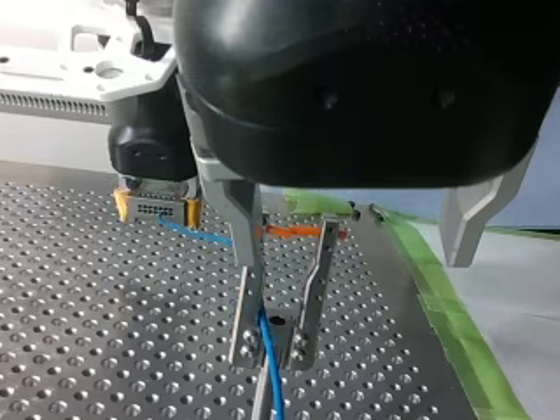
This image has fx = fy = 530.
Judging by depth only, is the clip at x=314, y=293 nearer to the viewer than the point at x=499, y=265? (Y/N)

Y

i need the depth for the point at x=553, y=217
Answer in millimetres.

737 mm, roughly.

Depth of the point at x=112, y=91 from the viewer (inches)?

The depth is 11.4 in.

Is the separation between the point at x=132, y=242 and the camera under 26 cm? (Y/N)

N

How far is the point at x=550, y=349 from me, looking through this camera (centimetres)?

Around 44.6 cm.

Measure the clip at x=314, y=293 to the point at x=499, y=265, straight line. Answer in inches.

It comes to 18.5 in.

